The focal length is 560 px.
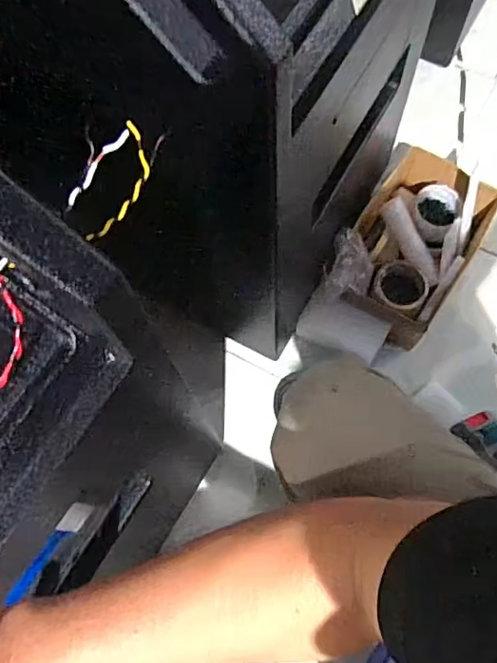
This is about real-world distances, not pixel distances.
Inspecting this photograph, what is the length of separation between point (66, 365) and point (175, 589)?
0.527 ft

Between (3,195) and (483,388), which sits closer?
(3,195)

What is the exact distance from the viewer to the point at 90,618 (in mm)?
320

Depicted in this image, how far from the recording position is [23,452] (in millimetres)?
376

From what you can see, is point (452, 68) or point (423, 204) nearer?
point (423, 204)

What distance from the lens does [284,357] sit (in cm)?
97.2

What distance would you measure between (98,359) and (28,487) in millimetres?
92

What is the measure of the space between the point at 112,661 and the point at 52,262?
0.697ft

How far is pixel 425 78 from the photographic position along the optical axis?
1.17m

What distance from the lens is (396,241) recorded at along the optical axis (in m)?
0.94

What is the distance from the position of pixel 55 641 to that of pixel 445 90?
1.20 meters

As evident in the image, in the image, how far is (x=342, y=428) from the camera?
415 millimetres

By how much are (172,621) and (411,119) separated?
1086mm

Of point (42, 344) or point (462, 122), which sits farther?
point (462, 122)

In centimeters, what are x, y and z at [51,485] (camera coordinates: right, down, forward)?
(-13.0, 10.3, 39.1)

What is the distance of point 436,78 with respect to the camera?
116.9cm

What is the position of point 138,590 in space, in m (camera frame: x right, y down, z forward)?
(-0.061, 0.146, 0.325)

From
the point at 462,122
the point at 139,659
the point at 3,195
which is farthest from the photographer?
the point at 462,122

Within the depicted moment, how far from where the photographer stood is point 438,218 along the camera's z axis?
98.9 centimetres

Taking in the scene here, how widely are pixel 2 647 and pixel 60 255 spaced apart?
0.21m

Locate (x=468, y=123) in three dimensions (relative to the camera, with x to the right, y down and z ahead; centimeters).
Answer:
(45.8, -43.4, 112.8)

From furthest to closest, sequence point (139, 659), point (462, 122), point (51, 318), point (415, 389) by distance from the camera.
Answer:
point (462, 122) → point (415, 389) → point (51, 318) → point (139, 659)

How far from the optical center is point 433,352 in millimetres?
955
